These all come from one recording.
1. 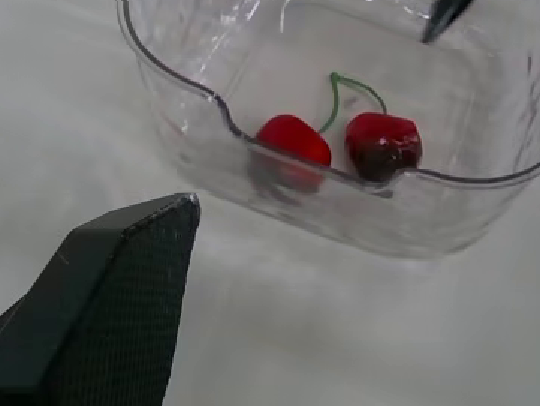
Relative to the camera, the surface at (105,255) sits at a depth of 7.3 centimeters.
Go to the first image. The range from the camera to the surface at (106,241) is 7.6 centimeters.
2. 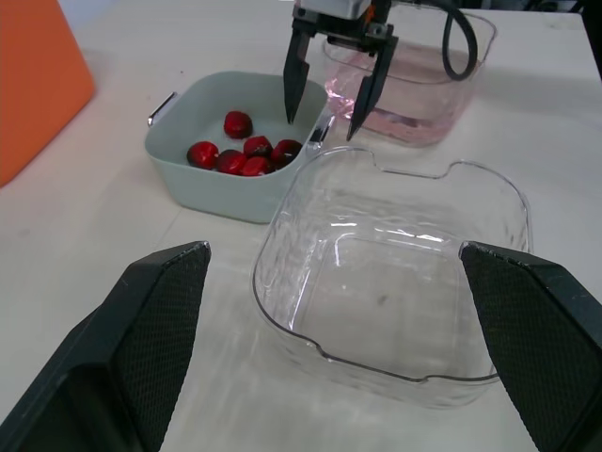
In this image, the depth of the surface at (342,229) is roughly 31.4 centimeters.
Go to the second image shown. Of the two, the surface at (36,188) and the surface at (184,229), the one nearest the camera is the surface at (184,229).
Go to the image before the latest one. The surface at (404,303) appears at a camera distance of 21.8 centimeters.
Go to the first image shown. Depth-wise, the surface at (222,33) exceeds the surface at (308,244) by 4.0 centimeters.
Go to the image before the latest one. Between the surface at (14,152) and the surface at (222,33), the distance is 10.0 centimeters.
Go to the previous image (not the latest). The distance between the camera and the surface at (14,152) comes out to 24.0 centimeters.
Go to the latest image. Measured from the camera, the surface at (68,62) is 43.5 centimeters away.
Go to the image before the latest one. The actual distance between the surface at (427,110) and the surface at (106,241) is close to 21.1 centimeters.
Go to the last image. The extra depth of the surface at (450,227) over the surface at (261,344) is 5.4 centimeters.
